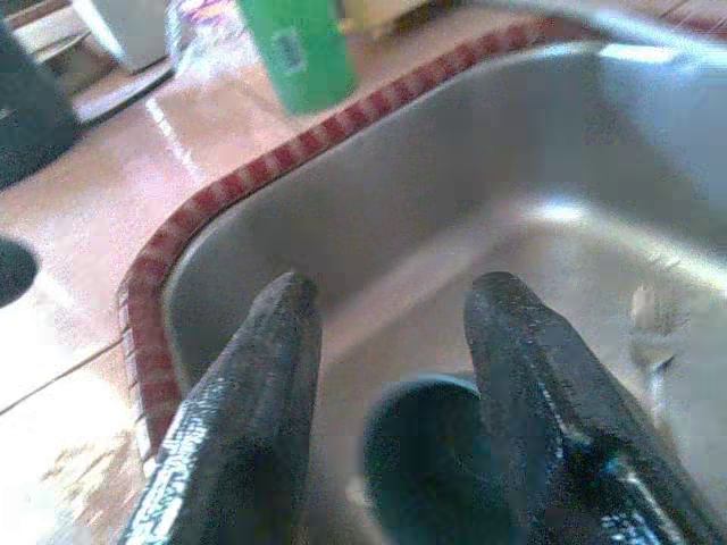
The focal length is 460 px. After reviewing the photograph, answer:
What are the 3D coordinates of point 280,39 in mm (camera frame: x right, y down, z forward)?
(-51, -141, 283)

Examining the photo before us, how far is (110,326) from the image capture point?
0.202 m

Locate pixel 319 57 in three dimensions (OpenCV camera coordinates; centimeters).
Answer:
(-2.8, -13.6, 29.7)

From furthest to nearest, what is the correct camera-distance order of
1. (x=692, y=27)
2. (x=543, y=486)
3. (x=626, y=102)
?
1. (x=626, y=102)
2. (x=692, y=27)
3. (x=543, y=486)

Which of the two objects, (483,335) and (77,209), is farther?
(77,209)

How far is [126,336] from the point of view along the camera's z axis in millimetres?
204

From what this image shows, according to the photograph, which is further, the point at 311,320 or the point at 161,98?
the point at 161,98

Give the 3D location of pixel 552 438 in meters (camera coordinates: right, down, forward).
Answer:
(0.025, 0.022, 0.060)

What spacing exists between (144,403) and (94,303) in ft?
0.230

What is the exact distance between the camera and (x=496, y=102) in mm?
321

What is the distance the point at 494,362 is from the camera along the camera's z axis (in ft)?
0.270

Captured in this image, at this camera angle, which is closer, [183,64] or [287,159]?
[287,159]

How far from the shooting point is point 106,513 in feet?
0.457

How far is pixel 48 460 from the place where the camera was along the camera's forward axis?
0.522 feet

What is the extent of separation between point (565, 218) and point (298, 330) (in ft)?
1.079

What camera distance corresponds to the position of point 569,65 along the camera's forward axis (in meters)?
0.290

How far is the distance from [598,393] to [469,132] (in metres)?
0.302

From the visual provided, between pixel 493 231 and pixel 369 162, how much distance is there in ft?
0.416

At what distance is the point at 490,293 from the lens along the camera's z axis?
90 mm

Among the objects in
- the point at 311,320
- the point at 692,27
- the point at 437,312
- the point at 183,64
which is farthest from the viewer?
the point at 183,64

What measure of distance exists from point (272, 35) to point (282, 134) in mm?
62

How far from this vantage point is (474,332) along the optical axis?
0.095 meters
